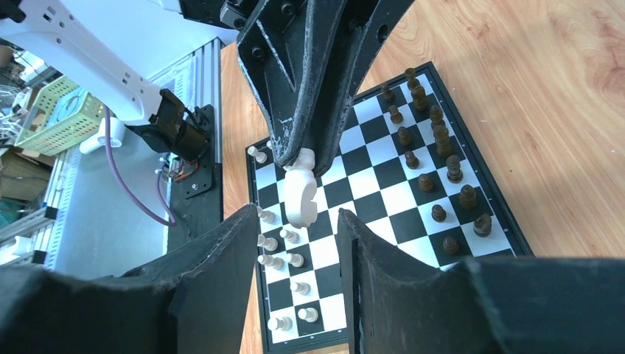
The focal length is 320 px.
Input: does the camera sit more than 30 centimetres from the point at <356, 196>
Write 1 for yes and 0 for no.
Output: 1
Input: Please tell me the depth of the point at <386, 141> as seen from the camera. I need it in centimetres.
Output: Around 42.1 centimetres.
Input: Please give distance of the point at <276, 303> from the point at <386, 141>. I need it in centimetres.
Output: They're about 25.4 centimetres apart.
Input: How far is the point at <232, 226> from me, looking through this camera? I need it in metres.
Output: Looks like 0.112 metres.
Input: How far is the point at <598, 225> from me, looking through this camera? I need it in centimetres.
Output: The depth is 30.4 centimetres.
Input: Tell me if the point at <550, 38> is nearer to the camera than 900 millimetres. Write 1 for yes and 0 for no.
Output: 1
